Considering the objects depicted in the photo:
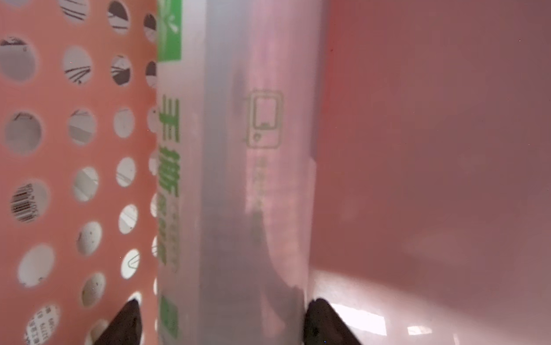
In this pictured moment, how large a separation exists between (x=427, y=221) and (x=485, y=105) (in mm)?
37

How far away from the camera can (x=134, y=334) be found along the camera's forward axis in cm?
8.5

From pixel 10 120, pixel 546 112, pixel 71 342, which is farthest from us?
pixel 546 112

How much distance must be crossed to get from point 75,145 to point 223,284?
0.166 feet

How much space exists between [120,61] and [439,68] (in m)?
0.098

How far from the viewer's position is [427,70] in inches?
3.98

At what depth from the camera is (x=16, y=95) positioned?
55 mm

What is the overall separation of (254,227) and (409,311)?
2.98 inches

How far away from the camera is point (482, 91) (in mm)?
99

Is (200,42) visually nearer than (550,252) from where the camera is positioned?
Yes

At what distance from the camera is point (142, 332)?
9.4 cm

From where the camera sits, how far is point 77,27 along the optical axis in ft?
0.216

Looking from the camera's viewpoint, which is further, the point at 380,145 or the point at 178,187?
the point at 380,145

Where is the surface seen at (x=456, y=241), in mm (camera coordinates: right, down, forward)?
(57, 20, 110)

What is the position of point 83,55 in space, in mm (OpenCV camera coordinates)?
(-50, -29, 69)

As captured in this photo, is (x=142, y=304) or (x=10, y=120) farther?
(x=142, y=304)

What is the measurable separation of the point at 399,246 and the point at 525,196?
37 millimetres

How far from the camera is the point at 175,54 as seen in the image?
2.55 inches

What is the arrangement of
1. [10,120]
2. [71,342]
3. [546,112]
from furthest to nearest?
[546,112] > [71,342] > [10,120]

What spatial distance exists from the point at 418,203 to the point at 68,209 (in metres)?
0.108

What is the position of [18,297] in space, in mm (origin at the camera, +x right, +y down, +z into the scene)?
(-59, 27, 61)

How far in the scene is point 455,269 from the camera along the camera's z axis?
4.39 inches

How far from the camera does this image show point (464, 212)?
0.107m
